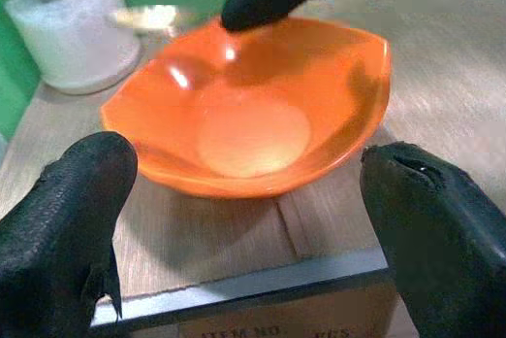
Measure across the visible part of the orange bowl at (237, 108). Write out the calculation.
Physical span ≈ 17.6 cm
Edges: (101, 110), (386, 106)
Span in pixels = √((386 - 101)² + (110 - 106)²) = 285 px
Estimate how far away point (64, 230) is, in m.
0.06
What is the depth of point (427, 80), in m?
0.31
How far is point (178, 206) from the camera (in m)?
0.26
